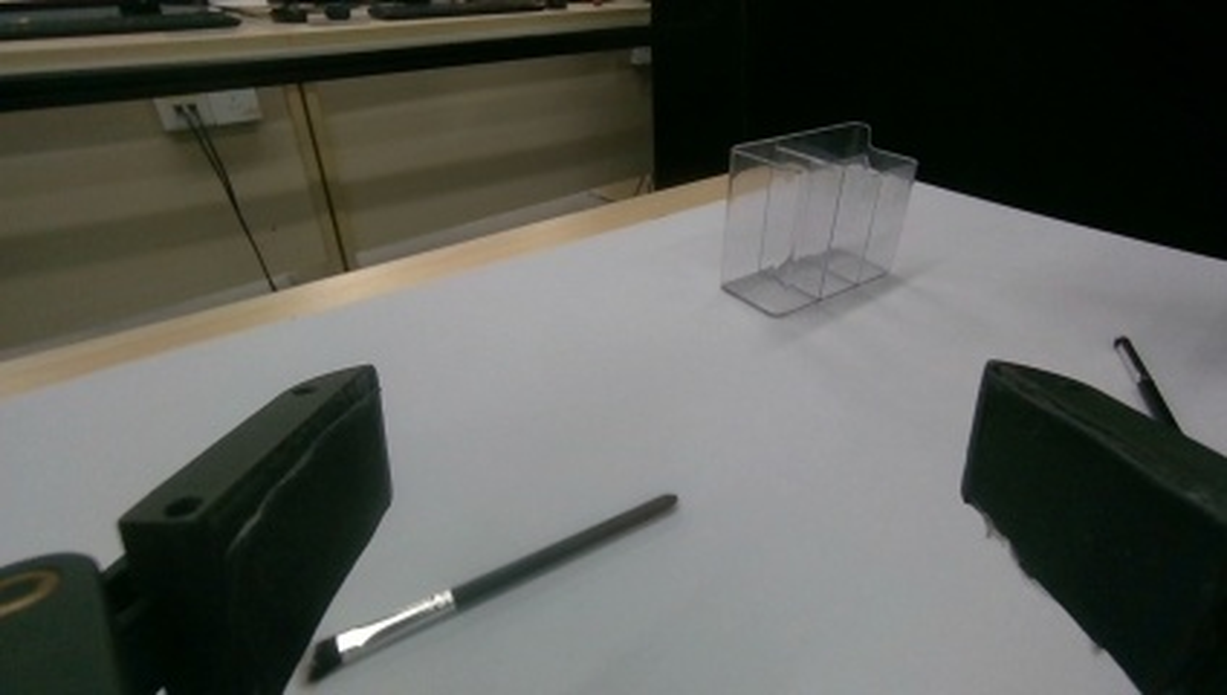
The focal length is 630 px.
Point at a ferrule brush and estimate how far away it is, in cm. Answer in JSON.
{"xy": [496, 580], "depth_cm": 24.2}
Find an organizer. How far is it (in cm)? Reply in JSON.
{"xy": [817, 218], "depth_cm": 39.2}
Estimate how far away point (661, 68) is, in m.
1.388
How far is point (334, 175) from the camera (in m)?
1.408
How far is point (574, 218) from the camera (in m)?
0.632
